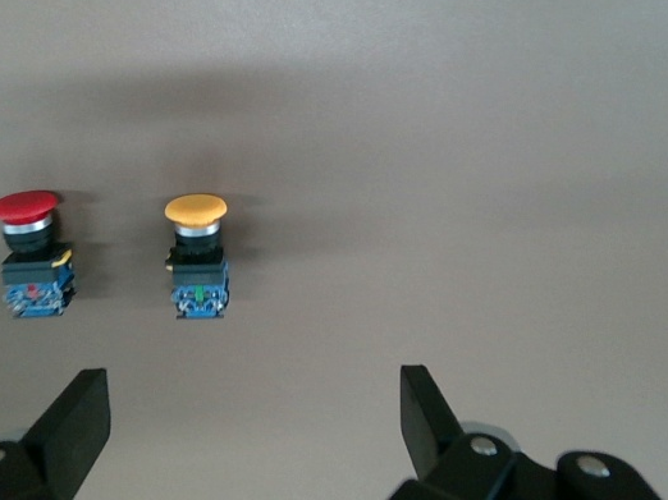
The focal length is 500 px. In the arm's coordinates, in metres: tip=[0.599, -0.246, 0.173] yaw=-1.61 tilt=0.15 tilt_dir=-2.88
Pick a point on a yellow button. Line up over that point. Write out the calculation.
Yellow button: at (196, 257)
Spot straight below the gripper: (255, 213)
Gap right in the picture ≈ -0.038 m
Gap up in the picture ≈ -0.023 m
Picture right, in the arm's axes = (cos(yaw), sin(yaw)) = (cos(-1.61), sin(-1.61)) = (-0.039, -0.999)
Picture up, in the arm's axes = (-sin(yaw), cos(yaw)) = (0.999, -0.039)
Move = gap right * picture right + gap up * picture up = -0.038 * (-0.039, -0.999) + (-0.023) * (0.999, -0.039) = (-0.021, 0.039) m
Target = tip + move = (0.599, -0.246) + (-0.021, 0.039) = (0.578, -0.207) m
Length of the move = sqrt((-0.021)^2 + 0.039^2) = 0.044 m
Already lined up (within 0.02 m)? 0.044 >= 0.02, so no
